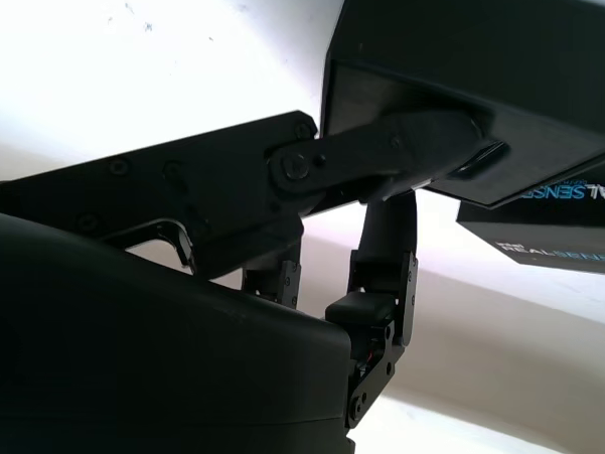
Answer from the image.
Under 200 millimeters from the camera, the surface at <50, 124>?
Nope.

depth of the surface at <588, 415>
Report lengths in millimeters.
945 millimeters or so.

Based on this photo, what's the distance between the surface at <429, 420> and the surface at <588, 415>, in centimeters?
~39.8 centimeters

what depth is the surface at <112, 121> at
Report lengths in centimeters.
Approximately 33.3 centimeters.

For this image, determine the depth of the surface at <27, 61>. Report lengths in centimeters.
About 26.2 centimeters from the camera.

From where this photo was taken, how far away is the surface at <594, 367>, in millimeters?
I'd estimate 934 millimeters.

